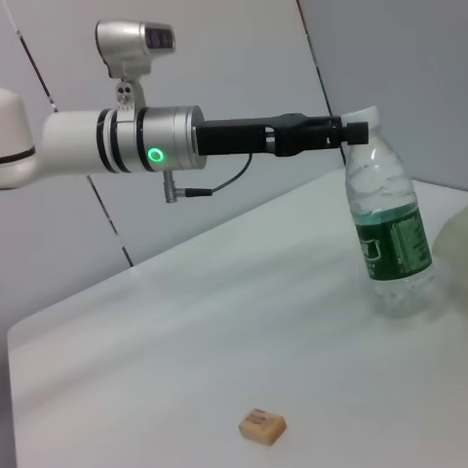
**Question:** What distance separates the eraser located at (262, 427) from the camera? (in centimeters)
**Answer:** 46.7 cm.

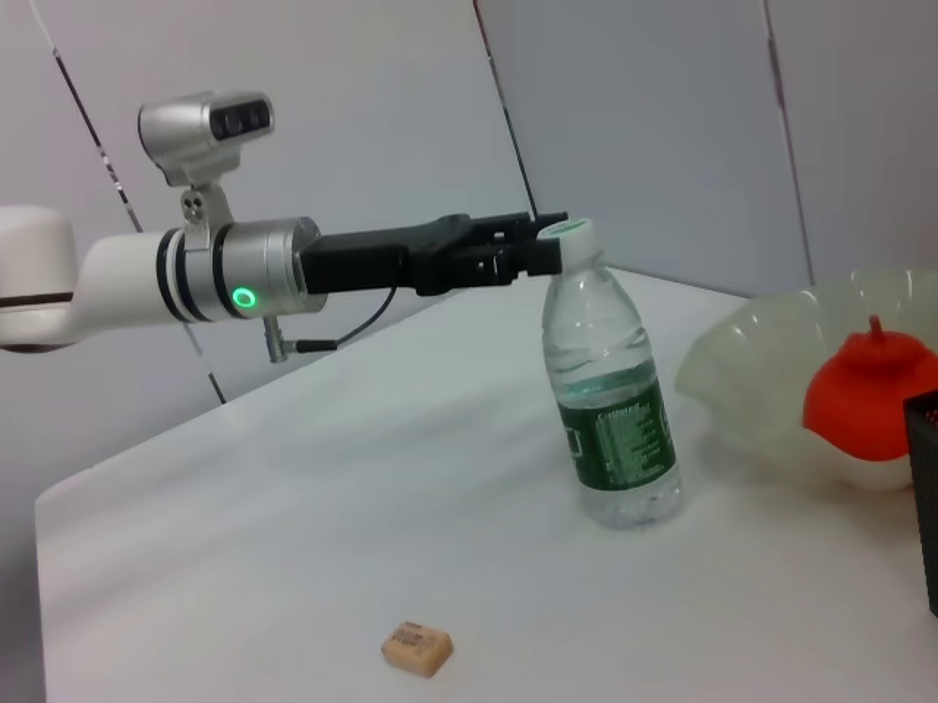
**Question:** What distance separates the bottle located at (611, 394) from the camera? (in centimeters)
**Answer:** 49.2 cm.

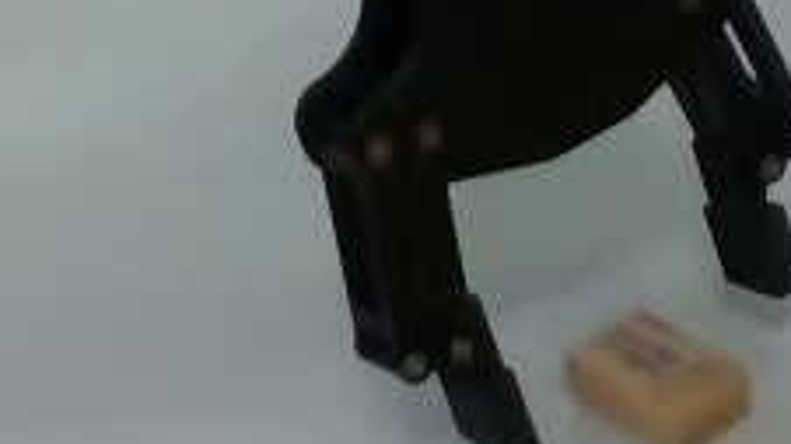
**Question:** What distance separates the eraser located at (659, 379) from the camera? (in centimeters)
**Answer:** 42.1 cm.

